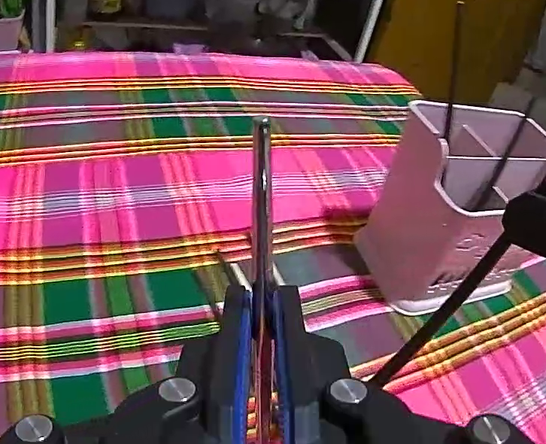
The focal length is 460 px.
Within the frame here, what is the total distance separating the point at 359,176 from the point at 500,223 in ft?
0.639

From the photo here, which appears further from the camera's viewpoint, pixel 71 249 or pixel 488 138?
pixel 488 138

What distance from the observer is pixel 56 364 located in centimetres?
26.2

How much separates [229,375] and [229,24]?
1.607 meters

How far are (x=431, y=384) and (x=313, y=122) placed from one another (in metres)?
0.341

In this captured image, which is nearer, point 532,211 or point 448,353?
point 532,211

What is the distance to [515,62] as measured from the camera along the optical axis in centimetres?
301.0

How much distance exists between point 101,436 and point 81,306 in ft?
0.820

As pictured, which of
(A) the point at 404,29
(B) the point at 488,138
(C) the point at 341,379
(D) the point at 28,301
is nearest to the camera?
(C) the point at 341,379

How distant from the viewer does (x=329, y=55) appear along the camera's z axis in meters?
1.637

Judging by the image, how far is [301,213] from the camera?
1.370 feet

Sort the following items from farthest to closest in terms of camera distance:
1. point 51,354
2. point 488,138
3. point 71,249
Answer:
1. point 488,138
2. point 71,249
3. point 51,354

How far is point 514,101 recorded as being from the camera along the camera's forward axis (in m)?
2.836

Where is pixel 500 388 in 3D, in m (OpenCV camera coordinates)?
(0.181, 0.137, 0.323)

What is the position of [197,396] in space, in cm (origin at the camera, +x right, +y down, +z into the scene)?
(-1.4, 3.3, 8.1)

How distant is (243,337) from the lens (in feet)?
0.328

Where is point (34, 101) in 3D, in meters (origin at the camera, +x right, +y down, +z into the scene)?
(-0.266, -0.128, 0.452)

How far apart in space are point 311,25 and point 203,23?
0.444m

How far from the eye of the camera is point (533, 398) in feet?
1.053

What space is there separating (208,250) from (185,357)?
0.888 feet

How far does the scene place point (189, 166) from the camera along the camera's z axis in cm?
43.0

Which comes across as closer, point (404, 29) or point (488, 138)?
point (488, 138)

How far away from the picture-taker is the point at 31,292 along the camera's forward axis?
0.962 ft
